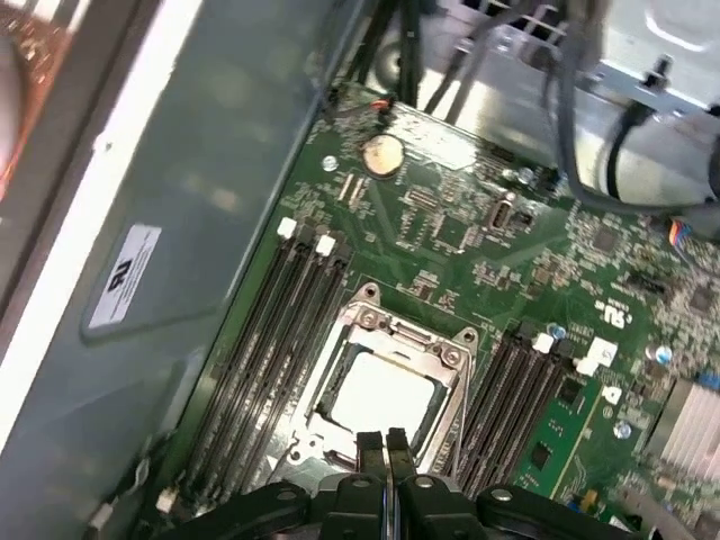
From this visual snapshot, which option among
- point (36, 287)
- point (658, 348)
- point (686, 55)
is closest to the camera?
point (36, 287)

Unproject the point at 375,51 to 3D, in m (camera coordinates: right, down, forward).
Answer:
(0.010, -0.124, 0.246)

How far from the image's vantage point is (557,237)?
229mm

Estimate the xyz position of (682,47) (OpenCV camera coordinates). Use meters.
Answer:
(0.108, -0.075, 0.147)

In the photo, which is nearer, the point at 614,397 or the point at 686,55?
the point at 686,55

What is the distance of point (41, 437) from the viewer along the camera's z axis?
116mm

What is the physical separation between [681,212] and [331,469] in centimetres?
21.7

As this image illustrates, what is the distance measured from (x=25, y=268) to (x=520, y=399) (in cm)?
21.3

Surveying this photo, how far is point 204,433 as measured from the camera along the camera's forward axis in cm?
23.1

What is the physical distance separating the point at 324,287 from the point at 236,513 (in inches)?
5.69

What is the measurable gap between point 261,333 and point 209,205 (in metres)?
0.090

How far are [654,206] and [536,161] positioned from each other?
2.41 inches

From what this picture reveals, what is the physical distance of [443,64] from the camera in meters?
0.246

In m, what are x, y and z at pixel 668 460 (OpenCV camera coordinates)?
(0.154, 0.092, 0.219)

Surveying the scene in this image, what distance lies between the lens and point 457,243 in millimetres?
230

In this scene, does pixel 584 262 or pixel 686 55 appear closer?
pixel 686 55

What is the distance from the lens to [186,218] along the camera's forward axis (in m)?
0.143

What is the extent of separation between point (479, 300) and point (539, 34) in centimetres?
14.3

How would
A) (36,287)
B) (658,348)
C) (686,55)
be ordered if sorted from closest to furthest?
1. (36,287)
2. (686,55)
3. (658,348)

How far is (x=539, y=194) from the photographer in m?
0.229

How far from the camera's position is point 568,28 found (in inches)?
6.40

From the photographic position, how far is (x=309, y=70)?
19.8cm

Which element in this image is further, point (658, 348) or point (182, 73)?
point (658, 348)
